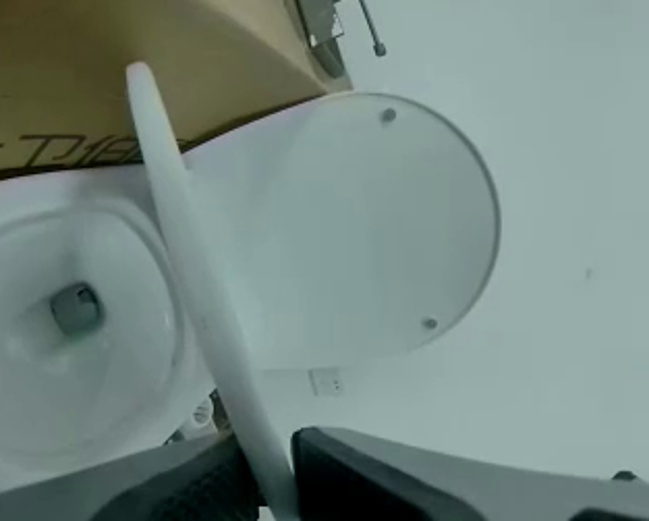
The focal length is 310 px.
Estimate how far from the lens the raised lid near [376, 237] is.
The depth is 41.3 centimetres.
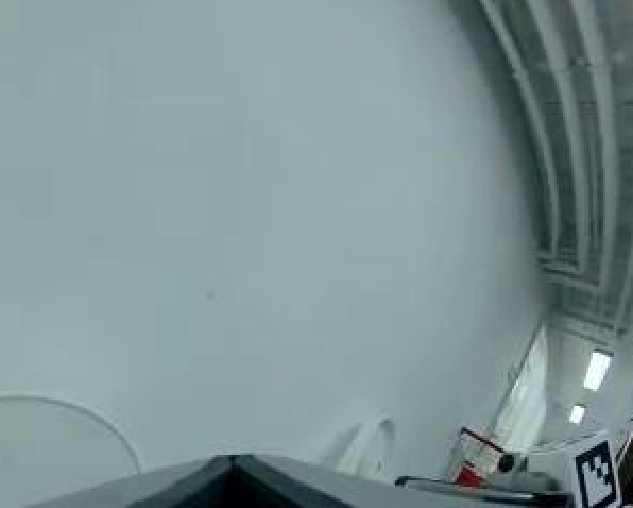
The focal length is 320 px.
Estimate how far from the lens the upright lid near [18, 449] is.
The depth is 25.3 centimetres.
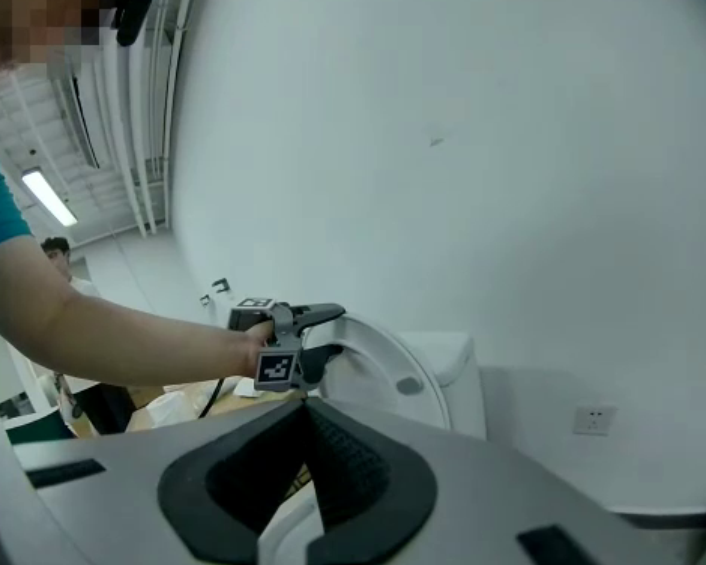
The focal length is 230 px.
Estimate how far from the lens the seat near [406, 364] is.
The depth is 32.1 centimetres.
